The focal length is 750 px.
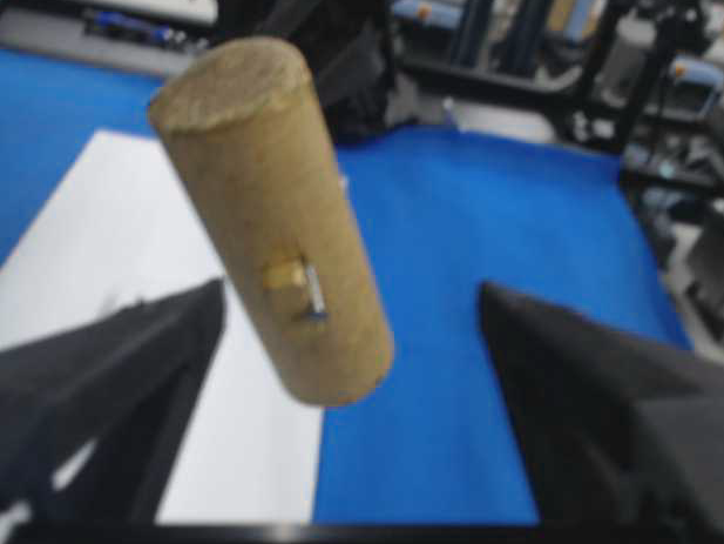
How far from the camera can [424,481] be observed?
1.462 ft

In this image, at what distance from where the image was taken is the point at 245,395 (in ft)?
1.51

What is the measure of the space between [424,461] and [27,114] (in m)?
0.45

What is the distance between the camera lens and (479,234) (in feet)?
2.16

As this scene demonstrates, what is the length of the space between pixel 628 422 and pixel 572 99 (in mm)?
898

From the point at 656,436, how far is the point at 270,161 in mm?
110

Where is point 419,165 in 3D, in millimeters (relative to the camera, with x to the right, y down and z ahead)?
(56, -102, 723)

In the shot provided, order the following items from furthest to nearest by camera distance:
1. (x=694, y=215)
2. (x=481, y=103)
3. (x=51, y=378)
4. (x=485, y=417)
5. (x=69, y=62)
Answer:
(x=694, y=215)
(x=481, y=103)
(x=69, y=62)
(x=485, y=417)
(x=51, y=378)

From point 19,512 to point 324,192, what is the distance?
0.12m

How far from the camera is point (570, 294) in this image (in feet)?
2.03

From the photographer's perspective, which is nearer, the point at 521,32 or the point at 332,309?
the point at 332,309

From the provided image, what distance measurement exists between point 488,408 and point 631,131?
1.592 feet

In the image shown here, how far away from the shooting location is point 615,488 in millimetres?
127

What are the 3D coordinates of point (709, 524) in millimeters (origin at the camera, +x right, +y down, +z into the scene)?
(40, 29, 87)

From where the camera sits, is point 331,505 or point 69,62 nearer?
point 331,505

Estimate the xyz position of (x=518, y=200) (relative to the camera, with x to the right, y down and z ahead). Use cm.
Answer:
(14.7, -6.7, 71.2)

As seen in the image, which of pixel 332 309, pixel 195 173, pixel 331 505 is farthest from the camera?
pixel 331 505

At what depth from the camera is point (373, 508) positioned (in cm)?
42.2

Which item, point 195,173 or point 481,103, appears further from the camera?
point 481,103

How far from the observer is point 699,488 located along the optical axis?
3.55 inches

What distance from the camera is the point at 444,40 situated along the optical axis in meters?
3.12

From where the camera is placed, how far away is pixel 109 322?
5.08 inches

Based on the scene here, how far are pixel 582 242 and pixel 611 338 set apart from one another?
583 mm
